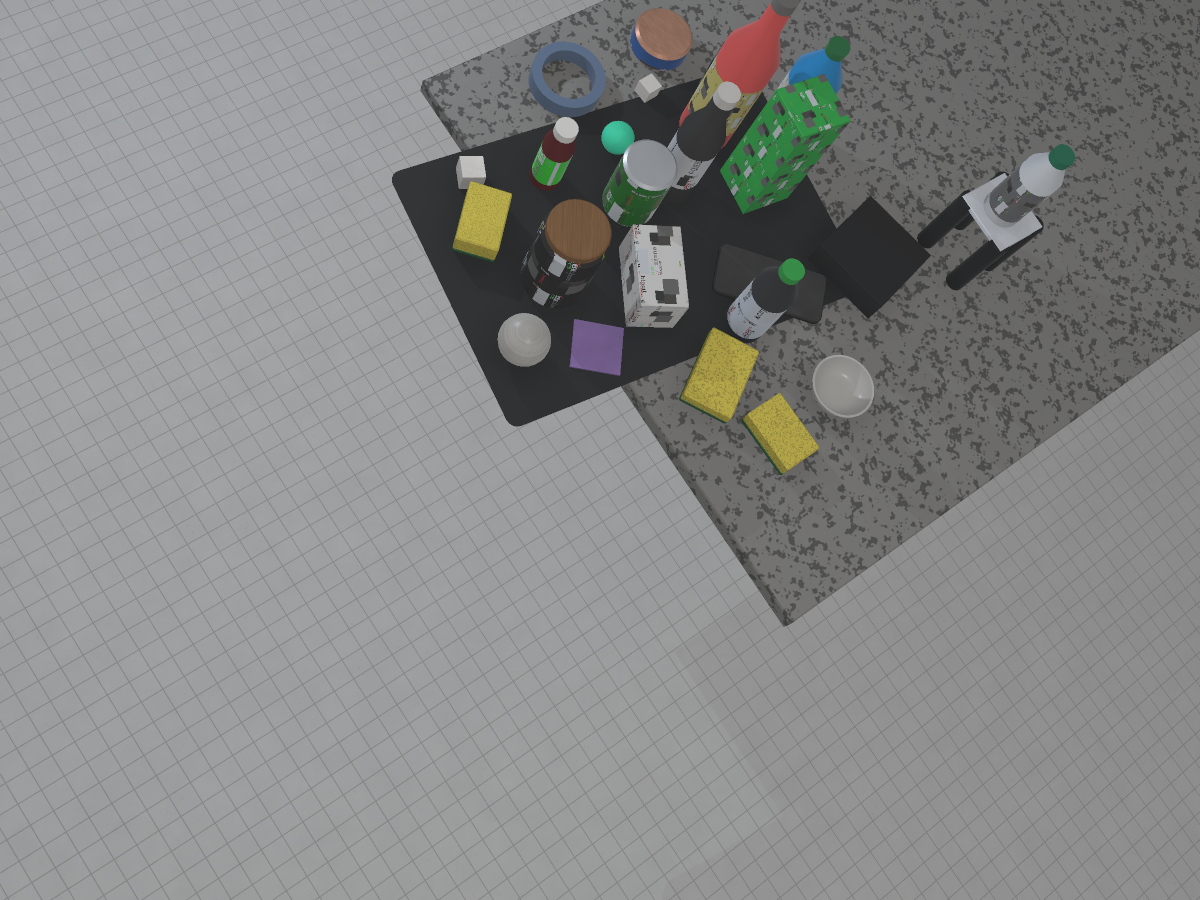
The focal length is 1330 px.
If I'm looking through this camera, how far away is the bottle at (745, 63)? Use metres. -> Roughly 1.68 m
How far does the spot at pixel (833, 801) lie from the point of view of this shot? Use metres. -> Roughly 2.43 m
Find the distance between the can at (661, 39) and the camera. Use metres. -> Roughly 1.86 m
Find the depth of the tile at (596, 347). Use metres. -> Roughly 1.72 m
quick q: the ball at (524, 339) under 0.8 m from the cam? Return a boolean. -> False
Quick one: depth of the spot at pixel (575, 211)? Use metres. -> Roughly 1.61 m
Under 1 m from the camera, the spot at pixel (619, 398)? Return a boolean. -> False
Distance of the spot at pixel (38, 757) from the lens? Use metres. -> Roughly 2.10 m
